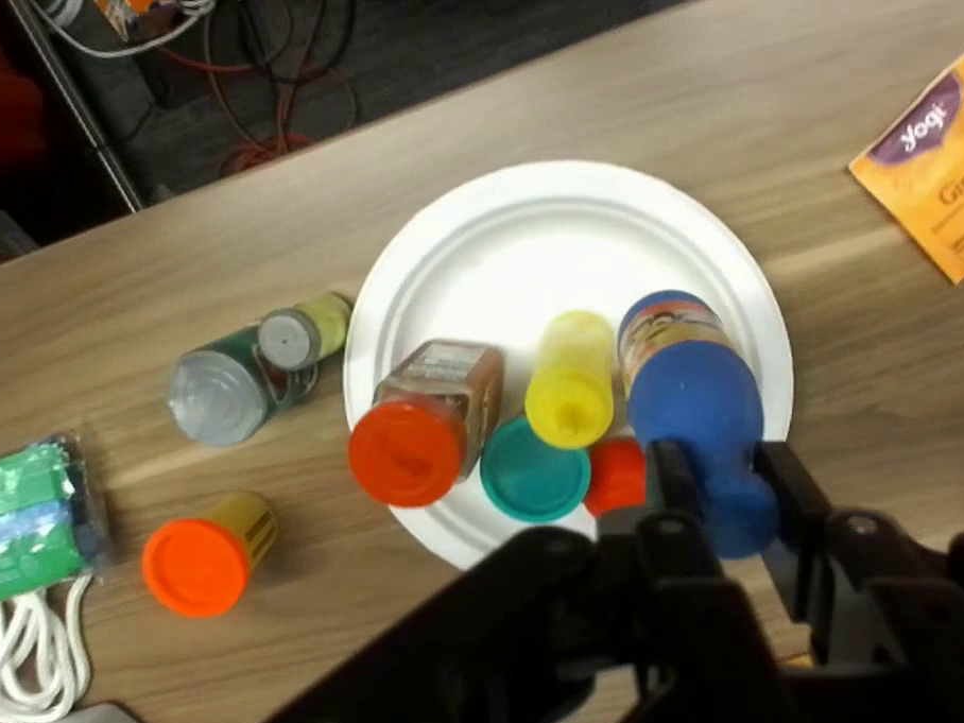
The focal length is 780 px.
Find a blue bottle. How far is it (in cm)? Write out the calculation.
Position in the image: (692, 394)
Endpoints: (635, 435), (763, 413)
Apparent size = √((763 − 635)² + (435 − 413)²) = 130 px
Actual size ≈ 3.0 cm
Distance from the camera = focal length × actual size / apparent size = 780 × 3.0 / 130 = 18.0 cm
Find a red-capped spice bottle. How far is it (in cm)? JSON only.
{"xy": [424, 428], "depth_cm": 29.1}
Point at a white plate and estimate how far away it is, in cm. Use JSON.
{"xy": [556, 237], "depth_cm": 37.1}
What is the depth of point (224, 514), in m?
0.394
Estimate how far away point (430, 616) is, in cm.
10.3
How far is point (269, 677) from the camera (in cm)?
46.1
